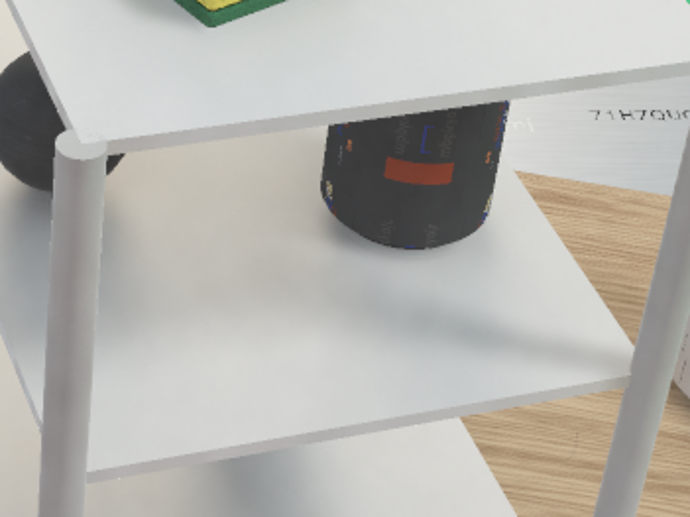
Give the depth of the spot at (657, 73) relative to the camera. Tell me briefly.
814 mm from the camera.
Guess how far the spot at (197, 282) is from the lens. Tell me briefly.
It's roughly 919 mm from the lens.
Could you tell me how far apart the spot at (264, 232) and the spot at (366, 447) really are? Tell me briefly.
I get 156 mm.
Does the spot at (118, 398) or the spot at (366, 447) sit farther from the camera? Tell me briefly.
Farther: the spot at (366, 447)
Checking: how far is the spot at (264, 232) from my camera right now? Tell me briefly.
947 mm, roughly.
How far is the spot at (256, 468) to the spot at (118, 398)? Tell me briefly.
I'd say 192 mm.
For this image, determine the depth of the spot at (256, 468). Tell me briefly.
1047 mm.
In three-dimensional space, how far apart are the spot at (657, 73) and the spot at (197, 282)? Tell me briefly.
They're about 202 mm apart.
